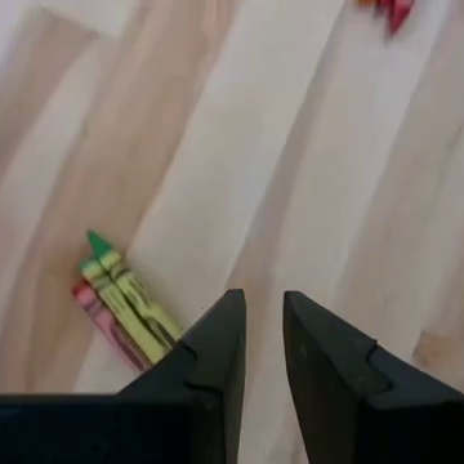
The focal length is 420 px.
Operator: Is the gripper's left side, from the camera's view, the side facing the red crayon at (85, 295)?
Robot: yes
Operator: Quick one, camera's view: which side of the red crayon at (85, 295) is farther from the gripper, right or left?
Robot: left
